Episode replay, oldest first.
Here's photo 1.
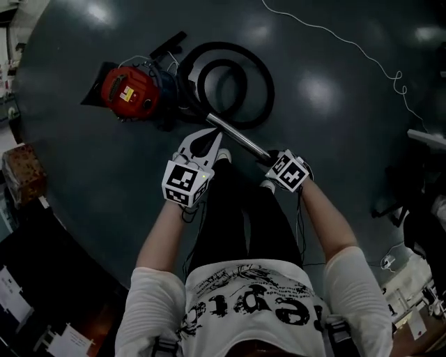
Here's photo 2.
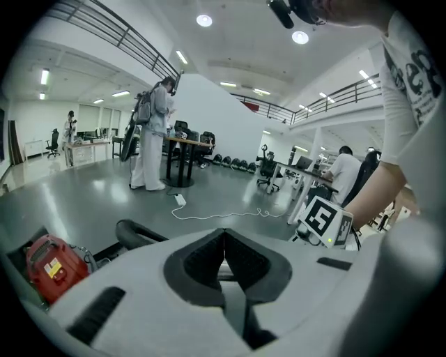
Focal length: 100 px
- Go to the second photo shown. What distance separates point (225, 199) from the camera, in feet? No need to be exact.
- Measured from the camera, point (225, 199) is 5 feet away.
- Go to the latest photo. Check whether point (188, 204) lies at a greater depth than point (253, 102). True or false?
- false
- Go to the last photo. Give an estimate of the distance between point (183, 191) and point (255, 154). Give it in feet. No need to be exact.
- The direct distance between point (183, 191) and point (255, 154) works out to 11 feet.
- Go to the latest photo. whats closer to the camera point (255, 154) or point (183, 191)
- Comparing how far point (255, 154) and point (183, 191) are from the camera, the nearer is point (183, 191).
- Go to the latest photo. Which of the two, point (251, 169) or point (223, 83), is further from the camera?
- Ranking point (251, 169) and point (223, 83) by depth, the farther comes out as point (223, 83).
